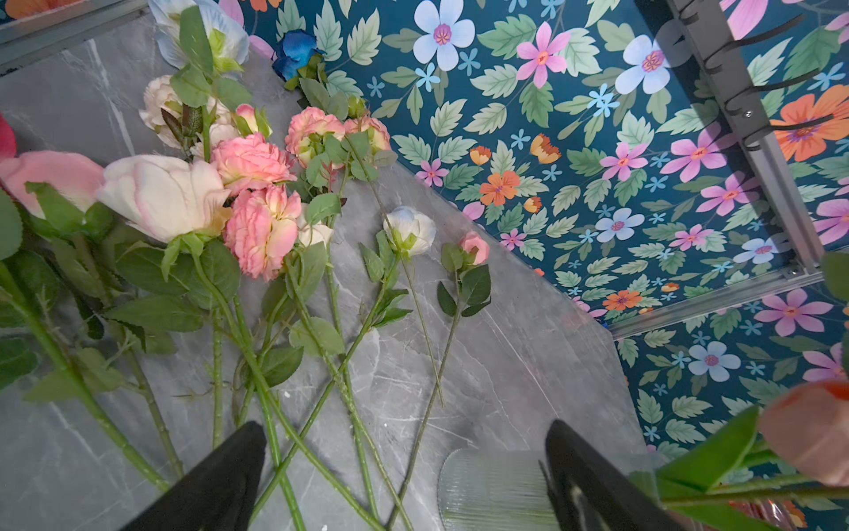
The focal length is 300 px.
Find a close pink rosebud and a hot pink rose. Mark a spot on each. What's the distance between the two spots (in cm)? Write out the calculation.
Close pink rosebud: pixel (473, 244), depth ≈ 50.0 cm
Hot pink rose: pixel (249, 159), depth ≈ 24.5 cm
Offset across the image ≈ 24.4 cm
Depth offset = 50.0 − 24.5 = 25.5 cm
Total distance = √(offset across the image² + depth offset²) = √(24.4² + 25.5²) = 35.3 cm
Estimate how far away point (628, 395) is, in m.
0.735
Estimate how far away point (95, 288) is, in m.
0.195
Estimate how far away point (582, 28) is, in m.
0.395
